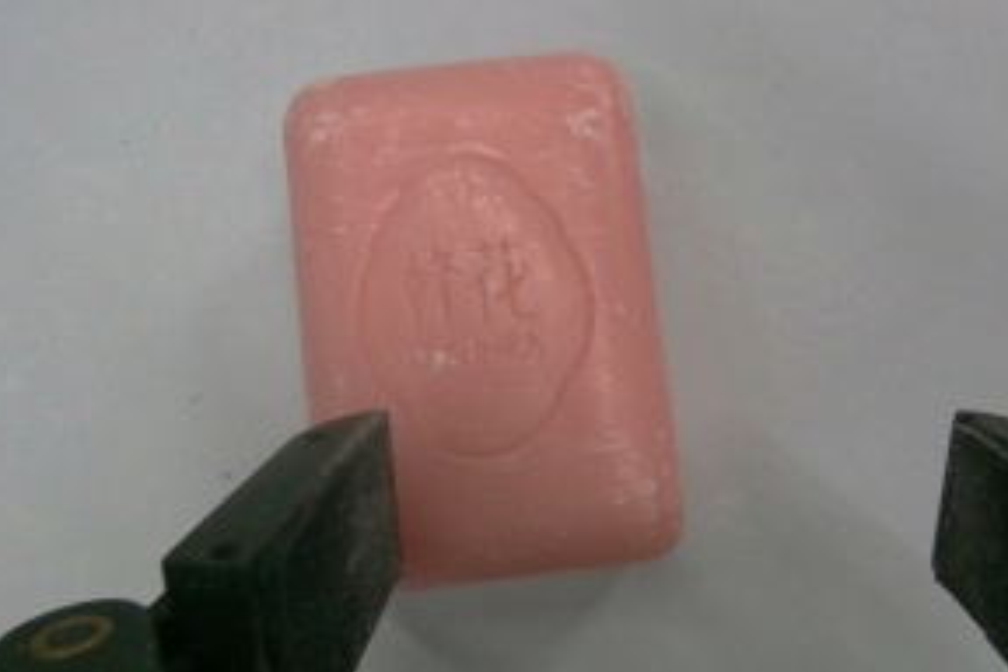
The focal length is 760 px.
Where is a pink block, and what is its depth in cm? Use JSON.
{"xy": [481, 323], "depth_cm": 10.2}
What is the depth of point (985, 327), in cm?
13.4
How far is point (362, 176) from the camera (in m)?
0.103
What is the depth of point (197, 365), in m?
0.131
